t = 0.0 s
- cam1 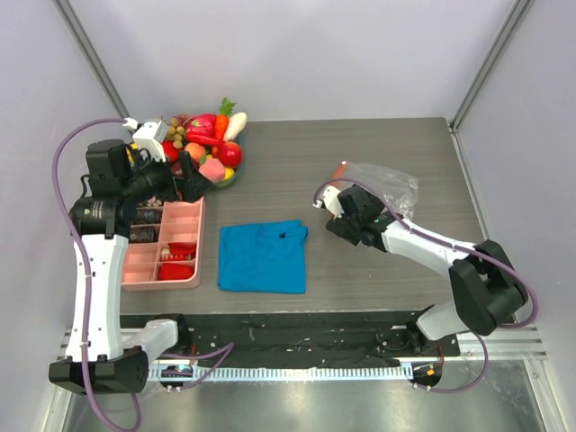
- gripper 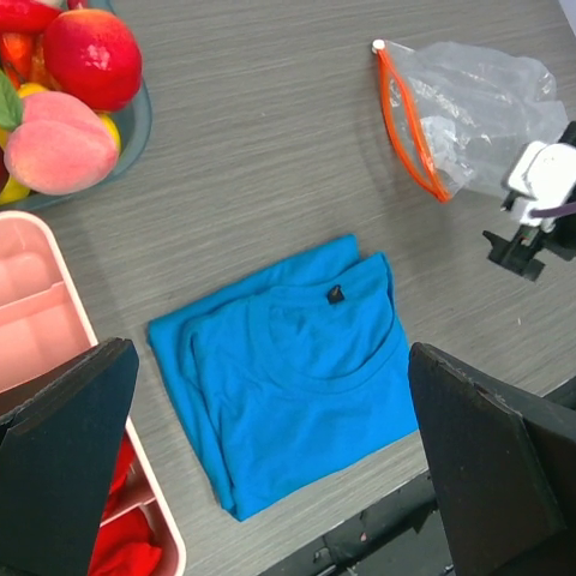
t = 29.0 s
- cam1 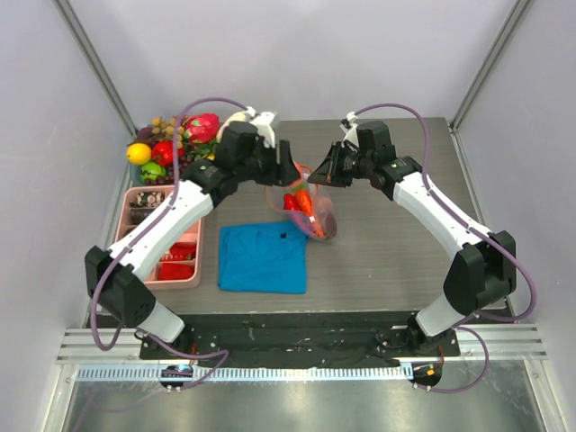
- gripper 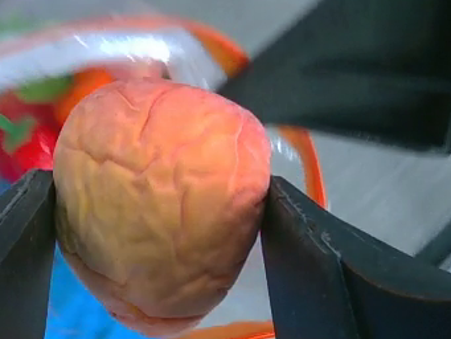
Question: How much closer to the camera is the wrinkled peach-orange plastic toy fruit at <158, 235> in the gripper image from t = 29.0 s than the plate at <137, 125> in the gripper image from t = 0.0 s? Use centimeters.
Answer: 28.5 centimeters

